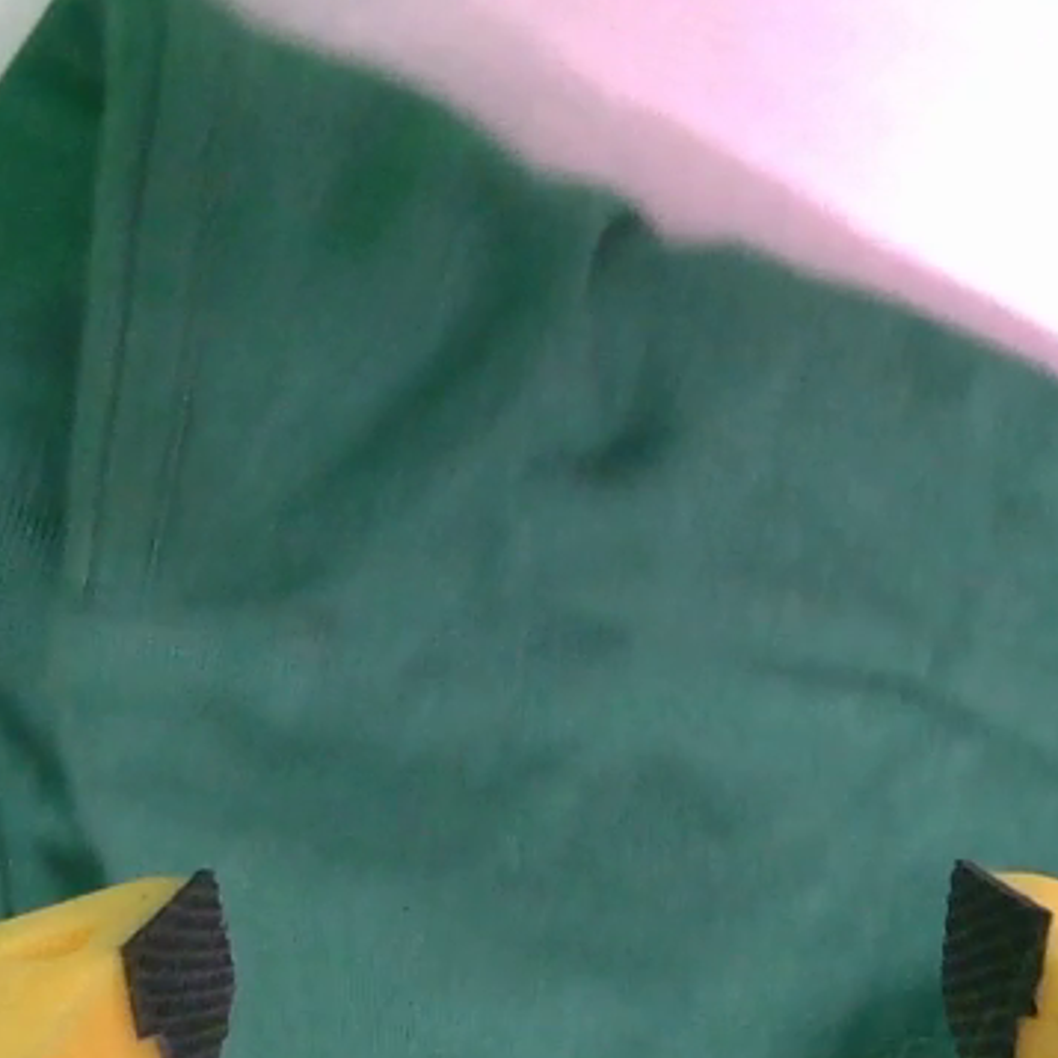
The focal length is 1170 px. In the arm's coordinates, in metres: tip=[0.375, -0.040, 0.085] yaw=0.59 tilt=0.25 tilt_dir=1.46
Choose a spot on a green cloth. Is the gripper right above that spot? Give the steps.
Green cloth: pixel (653, 623)
Spot straight below the gripper: (507, 665)
Error right in the image ≈ 0.019 m
Error up in the image ≈ 0.004 m
Image right, in the arm's axes = (cos(yaw), sin(yaw)) = (cos(0.59), sin(0.59)) = (0.831, 0.556)
Image up, in the arm's axes = (-sin(yaw), cos(yaw)) = (-0.556, 0.831)
Move = error right × image right + error up × image up = 0.019 × (0.831, 0.556) + 0.004 × (-0.556, 0.831) = (0.014, 0.014) m
Target = tip + move = (0.375, -0.040) + (0.014, 0.014) = (0.389, -0.026) m
Length of the move = √(0.014² + 0.014²) = 0.01980 m
Lined up (within 0.02 m)? 0.01980 < 0.02, so yes
